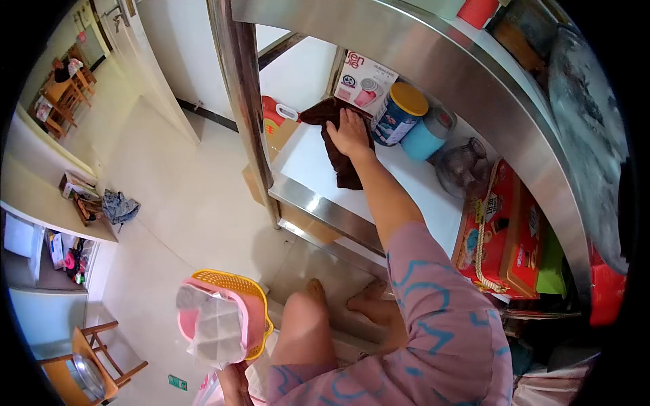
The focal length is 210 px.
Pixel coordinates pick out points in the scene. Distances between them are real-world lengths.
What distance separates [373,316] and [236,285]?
53.0cm

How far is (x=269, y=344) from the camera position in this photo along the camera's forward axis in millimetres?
457

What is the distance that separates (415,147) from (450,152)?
0.106 metres

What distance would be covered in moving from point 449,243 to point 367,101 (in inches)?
17.80

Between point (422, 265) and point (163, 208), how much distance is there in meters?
1.263

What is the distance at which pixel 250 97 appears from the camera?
197 millimetres

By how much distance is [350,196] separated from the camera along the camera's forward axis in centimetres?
47.4

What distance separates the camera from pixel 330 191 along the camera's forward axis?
1.556 feet

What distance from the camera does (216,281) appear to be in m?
0.385

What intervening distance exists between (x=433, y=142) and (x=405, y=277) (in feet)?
1.322

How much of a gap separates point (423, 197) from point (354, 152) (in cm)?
27.1

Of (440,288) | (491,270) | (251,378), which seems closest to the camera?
(440,288)

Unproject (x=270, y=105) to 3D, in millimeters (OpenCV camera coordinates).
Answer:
(-185, -418, 743)

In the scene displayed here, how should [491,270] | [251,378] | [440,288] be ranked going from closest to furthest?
[440,288]
[491,270]
[251,378]

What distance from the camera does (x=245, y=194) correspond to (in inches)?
40.30

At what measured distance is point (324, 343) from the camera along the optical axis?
1.517ft

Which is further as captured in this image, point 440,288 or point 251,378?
point 251,378

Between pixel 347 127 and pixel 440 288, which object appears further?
pixel 347 127

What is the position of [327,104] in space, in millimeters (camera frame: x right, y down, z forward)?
(31, -297, 530)

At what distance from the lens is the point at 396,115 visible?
0.415 m

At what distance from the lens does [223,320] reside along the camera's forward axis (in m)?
0.348

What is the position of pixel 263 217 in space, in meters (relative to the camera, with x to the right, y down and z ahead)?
(-0.259, 0.038, 0.991)

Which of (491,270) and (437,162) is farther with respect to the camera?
(437,162)
